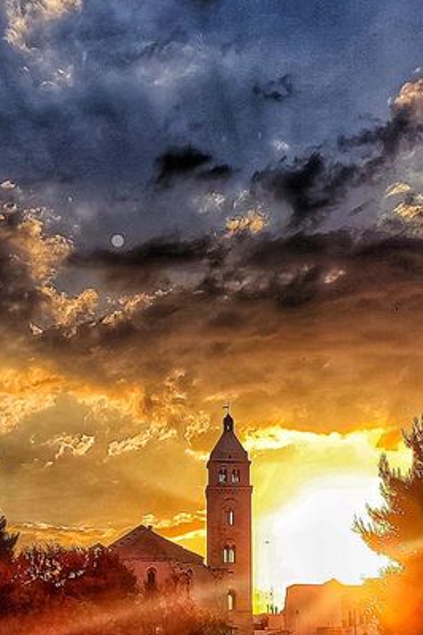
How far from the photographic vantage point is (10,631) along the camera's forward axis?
141 feet

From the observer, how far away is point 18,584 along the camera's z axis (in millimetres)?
46279

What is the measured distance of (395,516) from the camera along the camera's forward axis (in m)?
38.0

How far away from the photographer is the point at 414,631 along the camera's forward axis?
3697 centimetres

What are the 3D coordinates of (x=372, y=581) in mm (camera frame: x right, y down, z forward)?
(5868, 9636, 39207)

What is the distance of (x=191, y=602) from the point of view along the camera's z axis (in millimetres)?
57989

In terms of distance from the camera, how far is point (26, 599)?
45391 millimetres

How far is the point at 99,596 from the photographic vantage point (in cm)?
5180

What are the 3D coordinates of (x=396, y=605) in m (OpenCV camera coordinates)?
(6.39, 9.95, 37.03)

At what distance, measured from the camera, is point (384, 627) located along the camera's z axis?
3803 cm

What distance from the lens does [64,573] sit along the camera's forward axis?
52.5 meters
